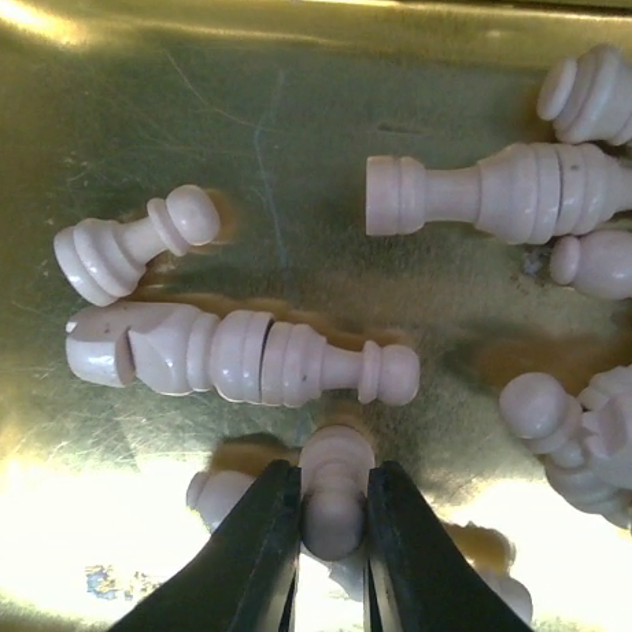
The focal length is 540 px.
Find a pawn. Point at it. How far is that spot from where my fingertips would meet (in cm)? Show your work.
Where the fingertips would meet: at (340, 483), depth ~ 9.6 cm
Pawn: at (103, 255), depth ~ 9.4 cm
Forward = object depth - fingertip depth = 9.4 - 9.6 = -0.2 cm
Right of the fingertips ~ -4.2 cm
Down from the fingertips ~ -4.0 cm
Total distance = sqrt(forward**2 + right**2 + down**2) = sqrt((-0.2)**2 + (-4.2)**2 + (-4.0)**2) = 5.8 cm
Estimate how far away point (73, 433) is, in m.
0.113
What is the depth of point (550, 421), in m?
0.086
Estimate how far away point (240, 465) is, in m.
0.111
